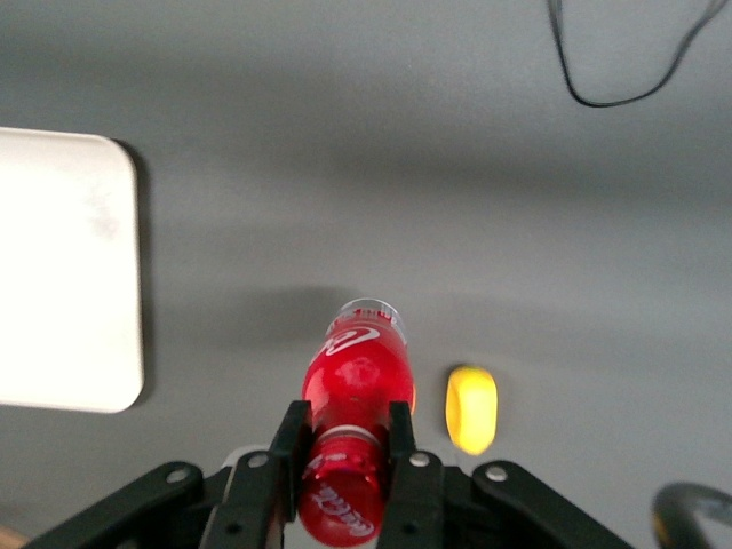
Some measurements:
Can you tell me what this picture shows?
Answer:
A black robotic gripper is at a shiny red item with white lettering on a grey surface, with a small yellow object and a white rounded panel nearby.
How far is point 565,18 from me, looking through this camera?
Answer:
0.366 metres
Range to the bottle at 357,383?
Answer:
0.170 metres
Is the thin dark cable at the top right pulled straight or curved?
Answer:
Curved into a loose loop
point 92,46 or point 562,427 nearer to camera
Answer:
point 92,46
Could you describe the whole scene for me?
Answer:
The view looks past a black gripper toward a plain grey surface, with a glossy red item with white lettering between its fingers. A small yellow object sits to the right of it, and a pale, round-cornered flat item is at the left. A thin dark cable loops down at the top right, and part of a thicker black curved piece shows at the bottom right.
